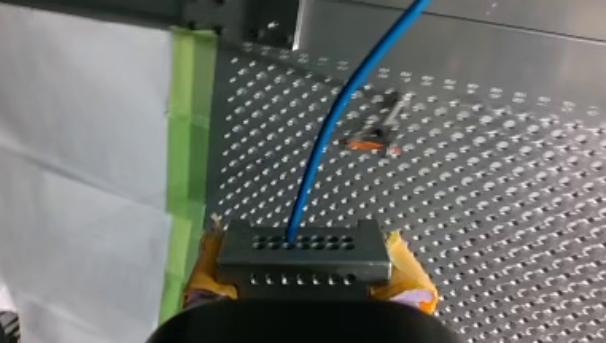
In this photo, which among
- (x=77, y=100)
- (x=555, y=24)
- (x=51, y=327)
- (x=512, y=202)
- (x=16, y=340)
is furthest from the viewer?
(x=16, y=340)

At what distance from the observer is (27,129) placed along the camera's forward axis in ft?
1.991

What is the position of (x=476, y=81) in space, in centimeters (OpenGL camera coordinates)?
(15.3, 7.9, -43.0)

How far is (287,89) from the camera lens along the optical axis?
483 millimetres

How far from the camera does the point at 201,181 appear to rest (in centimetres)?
54.6

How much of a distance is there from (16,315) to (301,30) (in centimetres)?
66.1

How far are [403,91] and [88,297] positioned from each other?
20.65 inches

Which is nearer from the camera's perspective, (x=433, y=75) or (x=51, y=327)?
(x=433, y=75)

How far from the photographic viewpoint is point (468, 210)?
0.466 m

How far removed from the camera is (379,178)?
19.06 inches

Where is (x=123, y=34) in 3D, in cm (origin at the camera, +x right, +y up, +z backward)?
(-19.4, 14.9, -52.1)

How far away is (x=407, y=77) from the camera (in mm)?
445

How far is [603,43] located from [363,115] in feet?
0.670

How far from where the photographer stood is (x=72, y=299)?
692 mm

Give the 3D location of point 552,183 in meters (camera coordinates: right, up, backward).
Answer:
(0.225, -0.011, -0.436)

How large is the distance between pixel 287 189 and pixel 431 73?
7.45 inches

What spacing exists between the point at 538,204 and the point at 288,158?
24.3 centimetres

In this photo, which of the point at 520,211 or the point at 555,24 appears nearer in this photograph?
the point at 555,24

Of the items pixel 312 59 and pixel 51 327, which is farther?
pixel 51 327

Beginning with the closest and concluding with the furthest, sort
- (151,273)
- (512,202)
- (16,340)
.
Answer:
(512,202) < (151,273) < (16,340)

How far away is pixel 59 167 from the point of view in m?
0.610

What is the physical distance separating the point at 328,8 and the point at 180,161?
236 millimetres

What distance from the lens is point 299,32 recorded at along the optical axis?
1.513ft
